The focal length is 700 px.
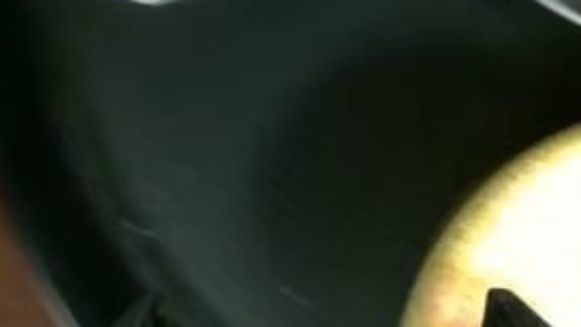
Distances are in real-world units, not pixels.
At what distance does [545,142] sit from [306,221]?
0.227ft

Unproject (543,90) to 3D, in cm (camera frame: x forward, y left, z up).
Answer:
(18.6, -7.0, 2.0)

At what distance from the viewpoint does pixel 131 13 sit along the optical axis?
0.615ft

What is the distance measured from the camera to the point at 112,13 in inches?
7.39

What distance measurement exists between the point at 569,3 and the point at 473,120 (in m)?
0.042

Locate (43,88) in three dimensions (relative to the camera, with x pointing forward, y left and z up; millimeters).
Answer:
(187, 65, 20)

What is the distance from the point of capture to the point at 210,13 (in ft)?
0.613

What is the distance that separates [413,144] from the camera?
0.621 ft

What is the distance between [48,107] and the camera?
0.187m

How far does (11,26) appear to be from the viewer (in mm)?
181

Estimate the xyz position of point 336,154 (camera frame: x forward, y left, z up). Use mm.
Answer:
(191, -13, 3)

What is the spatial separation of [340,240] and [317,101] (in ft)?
0.127

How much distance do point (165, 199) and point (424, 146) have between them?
7.2cm

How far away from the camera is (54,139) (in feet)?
0.615

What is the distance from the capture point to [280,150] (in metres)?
0.191

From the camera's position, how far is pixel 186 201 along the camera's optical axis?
19.4cm

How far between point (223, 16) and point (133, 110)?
3.5cm
